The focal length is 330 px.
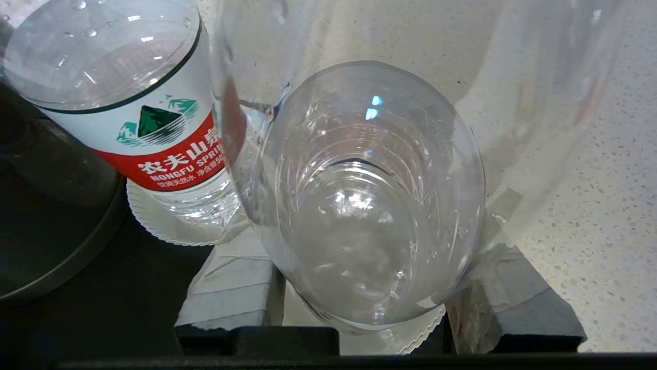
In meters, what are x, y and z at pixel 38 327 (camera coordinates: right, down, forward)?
(-0.163, 0.079, 0.183)

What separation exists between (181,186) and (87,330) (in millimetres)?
101

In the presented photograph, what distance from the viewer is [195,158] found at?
0.16 meters

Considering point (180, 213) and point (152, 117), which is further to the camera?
point (180, 213)

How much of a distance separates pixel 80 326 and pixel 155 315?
4.1cm

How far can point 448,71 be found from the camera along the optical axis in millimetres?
273

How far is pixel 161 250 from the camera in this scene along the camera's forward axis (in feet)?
0.67

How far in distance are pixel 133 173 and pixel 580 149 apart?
0.28m

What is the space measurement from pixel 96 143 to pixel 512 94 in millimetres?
270

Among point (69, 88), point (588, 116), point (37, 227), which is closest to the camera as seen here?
point (69, 88)

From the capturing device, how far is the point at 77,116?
116 millimetres

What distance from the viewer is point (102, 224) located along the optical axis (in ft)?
0.65

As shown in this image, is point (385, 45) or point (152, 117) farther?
point (385, 45)

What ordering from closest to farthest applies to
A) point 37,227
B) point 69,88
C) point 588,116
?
point 69,88 < point 37,227 < point 588,116

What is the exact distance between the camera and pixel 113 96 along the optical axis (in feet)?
0.38

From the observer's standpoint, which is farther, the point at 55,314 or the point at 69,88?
the point at 55,314

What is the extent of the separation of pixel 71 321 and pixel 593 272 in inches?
11.97

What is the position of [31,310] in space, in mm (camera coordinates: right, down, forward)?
(-170, 70, 187)

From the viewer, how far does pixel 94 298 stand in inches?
7.42

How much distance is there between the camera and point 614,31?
28.2cm

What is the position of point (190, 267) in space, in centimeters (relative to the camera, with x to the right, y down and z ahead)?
(-8.5, 4.9, 20.0)

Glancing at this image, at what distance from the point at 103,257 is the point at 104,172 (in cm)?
5.2

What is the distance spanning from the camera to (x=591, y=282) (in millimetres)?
194
